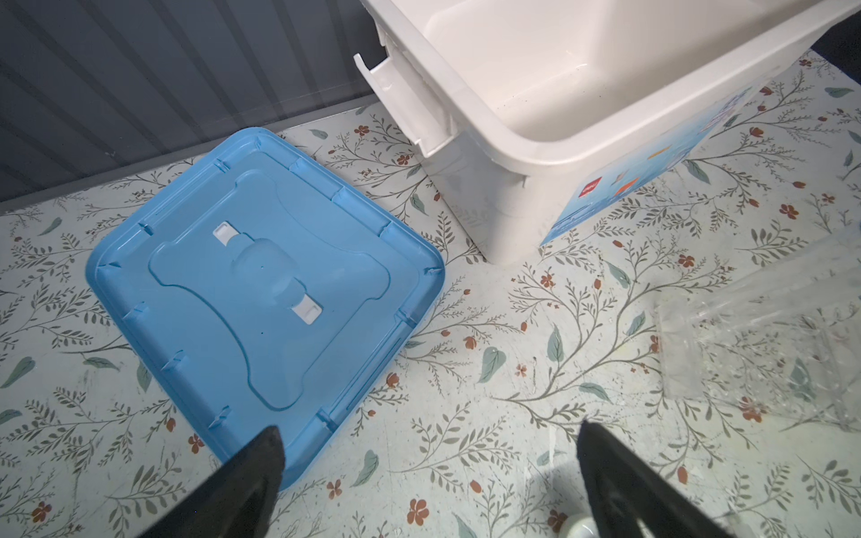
Sorting the image centre and the blue lid by x ascending, which comes first, the centre or the object?
the object
Gripper's leading side when heading for the blue lid, camera view: right or left?
left
